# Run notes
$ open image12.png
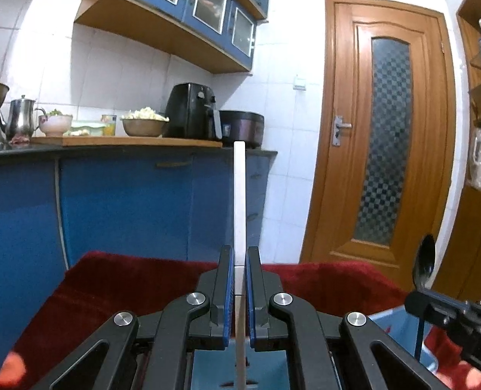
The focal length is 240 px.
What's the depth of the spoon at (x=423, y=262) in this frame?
12.5 cm
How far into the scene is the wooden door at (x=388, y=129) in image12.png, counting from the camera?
112.8 cm
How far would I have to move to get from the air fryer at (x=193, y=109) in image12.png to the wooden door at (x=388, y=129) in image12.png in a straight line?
106.9 cm
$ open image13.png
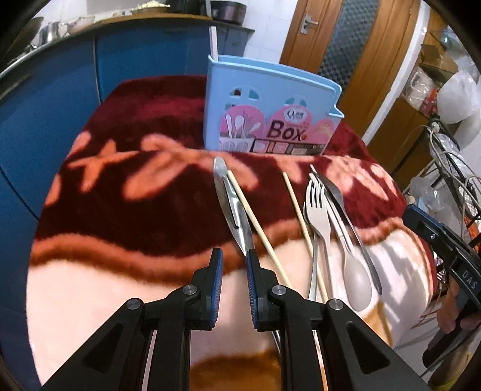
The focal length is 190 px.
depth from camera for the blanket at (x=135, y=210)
14.9 cm
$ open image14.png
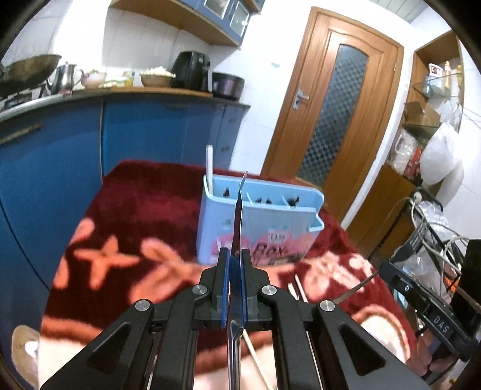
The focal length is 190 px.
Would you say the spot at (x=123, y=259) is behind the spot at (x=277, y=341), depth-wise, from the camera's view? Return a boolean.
true
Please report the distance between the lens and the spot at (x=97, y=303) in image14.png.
14.4 cm
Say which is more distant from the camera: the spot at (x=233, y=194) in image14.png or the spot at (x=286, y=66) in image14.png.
the spot at (x=286, y=66) in image14.png
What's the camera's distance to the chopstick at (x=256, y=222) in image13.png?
16.0 cm
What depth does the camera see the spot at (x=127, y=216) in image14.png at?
27.6 cm
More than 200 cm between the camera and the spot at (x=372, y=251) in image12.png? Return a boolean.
false
